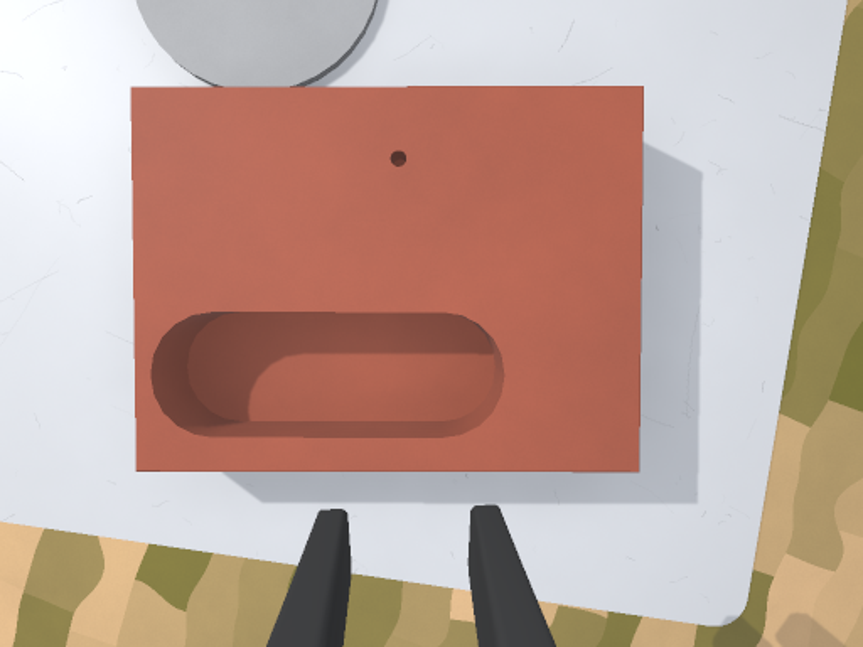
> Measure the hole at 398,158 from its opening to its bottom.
1 centimeter.
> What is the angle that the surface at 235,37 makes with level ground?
0 deg.
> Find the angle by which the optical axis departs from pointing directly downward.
1 deg.
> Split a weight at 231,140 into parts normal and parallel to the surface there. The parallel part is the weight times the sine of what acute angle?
0 deg.
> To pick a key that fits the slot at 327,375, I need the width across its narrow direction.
4 centimeters.
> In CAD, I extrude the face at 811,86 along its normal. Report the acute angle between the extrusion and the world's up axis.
0 deg.
